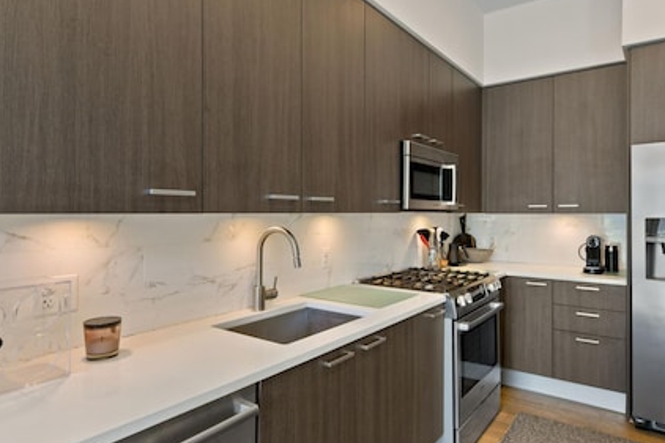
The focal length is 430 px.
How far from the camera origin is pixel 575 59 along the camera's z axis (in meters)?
3.28

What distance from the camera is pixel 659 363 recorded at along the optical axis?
8.35 ft

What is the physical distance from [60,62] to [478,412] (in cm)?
270

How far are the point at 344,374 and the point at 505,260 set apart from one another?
270 cm

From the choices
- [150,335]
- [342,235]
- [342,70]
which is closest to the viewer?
[150,335]

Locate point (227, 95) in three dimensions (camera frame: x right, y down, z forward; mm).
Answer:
(-365, -450, 1560)

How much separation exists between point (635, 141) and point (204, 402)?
3.02 metres

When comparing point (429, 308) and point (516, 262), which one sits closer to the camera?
point (429, 308)

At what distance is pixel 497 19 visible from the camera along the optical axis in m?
3.69

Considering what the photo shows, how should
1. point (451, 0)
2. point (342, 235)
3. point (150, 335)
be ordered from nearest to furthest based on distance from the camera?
1. point (150, 335)
2. point (342, 235)
3. point (451, 0)

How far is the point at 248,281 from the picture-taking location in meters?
2.09

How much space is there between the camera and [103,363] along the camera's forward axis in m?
1.38

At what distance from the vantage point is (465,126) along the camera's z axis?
3.41m

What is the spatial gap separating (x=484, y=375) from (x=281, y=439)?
1.77 meters

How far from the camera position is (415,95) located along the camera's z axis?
2.71 meters

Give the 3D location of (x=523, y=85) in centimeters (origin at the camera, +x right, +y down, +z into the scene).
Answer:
(165, -116, 352)

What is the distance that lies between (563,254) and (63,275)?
11.6ft

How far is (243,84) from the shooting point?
63.4 inches

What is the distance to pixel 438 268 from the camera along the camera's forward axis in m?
3.25

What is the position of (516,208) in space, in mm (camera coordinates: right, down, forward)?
(1584, -108, 3527)

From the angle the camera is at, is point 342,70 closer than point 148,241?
No

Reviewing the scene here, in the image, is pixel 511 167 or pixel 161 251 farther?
pixel 511 167

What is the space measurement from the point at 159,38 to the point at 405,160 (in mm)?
1546
